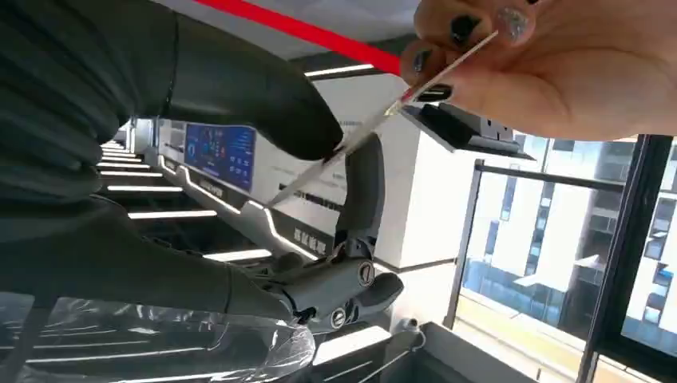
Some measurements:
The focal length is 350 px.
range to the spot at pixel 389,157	3.14m
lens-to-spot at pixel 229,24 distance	3.33m
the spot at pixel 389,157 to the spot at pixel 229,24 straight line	2.03m
